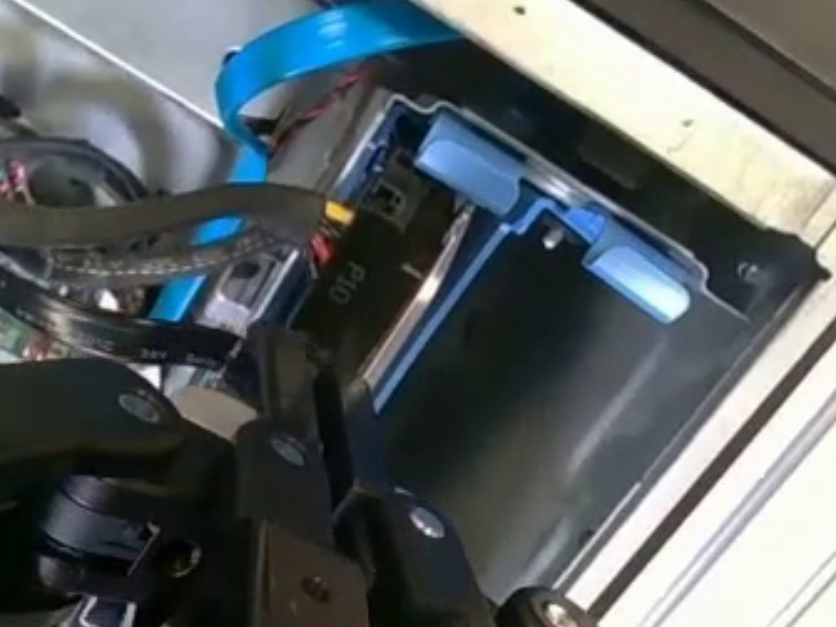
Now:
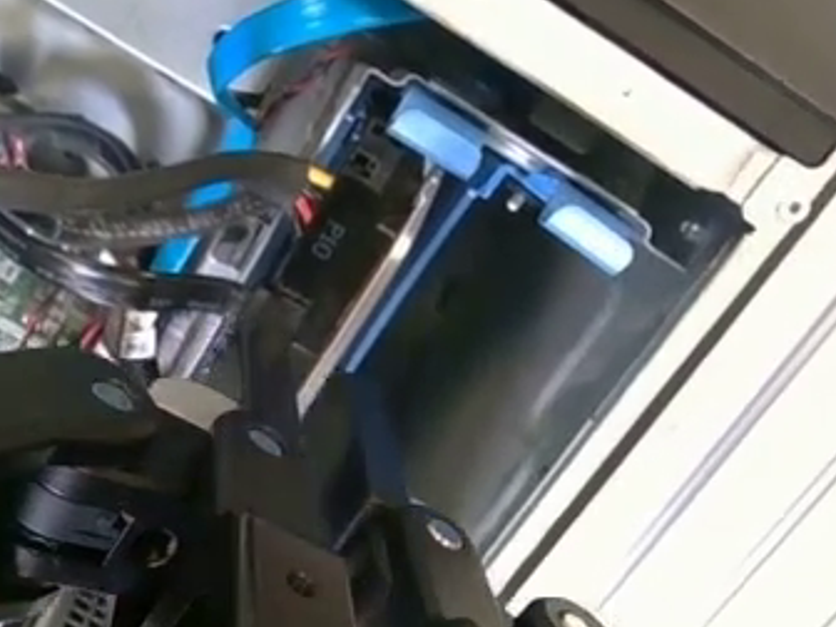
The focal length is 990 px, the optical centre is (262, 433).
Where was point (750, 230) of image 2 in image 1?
[825, 275]
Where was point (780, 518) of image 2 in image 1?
[824, 565]
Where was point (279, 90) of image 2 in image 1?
[294, 116]
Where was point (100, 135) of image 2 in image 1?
[106, 162]
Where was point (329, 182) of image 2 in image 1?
[348, 218]
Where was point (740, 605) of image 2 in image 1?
out of view
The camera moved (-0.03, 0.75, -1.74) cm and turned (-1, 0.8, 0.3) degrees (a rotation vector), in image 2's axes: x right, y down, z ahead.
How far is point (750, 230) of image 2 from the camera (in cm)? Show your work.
In image 1: (825, 275)
Lens distortion: small
With the camera's turn undone = (825, 275) rotated by (1, -0.8, -0.3) degrees = (808, 256)
Shift in x = 808 - 750 = 58 px
Pixels from centre = 808 - 262 = 546 px
Depth = (focal length × move right - pixels from centre × move ahead) / shift = (990 × (-0.03) - 546 × (-1.74)) / 58 = (-29.7 - (-950.04)) / 58 = 920.34 / 58 = 15.9 cm
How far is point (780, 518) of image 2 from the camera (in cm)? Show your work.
In image 1: (824, 565)
Lens distortion: small
With the camera's turn undone = (824, 565) rotated by (1, -0.8, -0.3) degrees = (805, 544)
Shift in y = 544 - 518 = 26 px
Pixels from centre = 544 - 433 = 111 px
Depth = (focal length × move down - pixels from centre × move ahead) / shift = (990 × 0.75 - 111 × (-1.74)) / 26 = (742.5 - (-193.14)) / 26 = 935.64 / 26 = 36.0 cm
